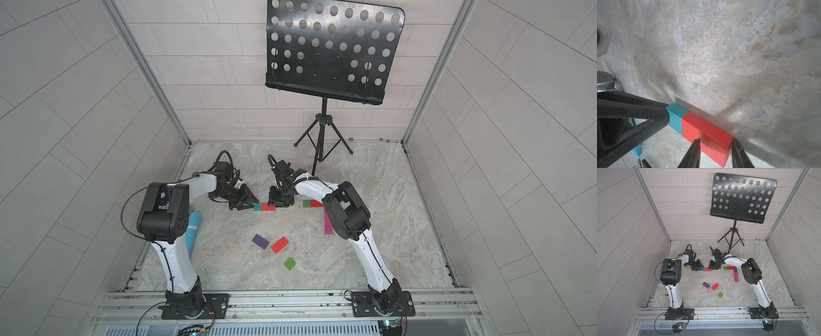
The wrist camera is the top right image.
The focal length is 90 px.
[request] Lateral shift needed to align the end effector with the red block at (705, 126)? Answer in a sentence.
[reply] Centering the tool tip on the red block at (705, 126) calls for a sideways translation of 1.2 centimetres left.
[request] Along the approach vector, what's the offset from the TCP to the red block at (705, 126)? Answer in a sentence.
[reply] The remaining forward travel before the fingers are even with the red block at (705, 126) is 1.3 centimetres.
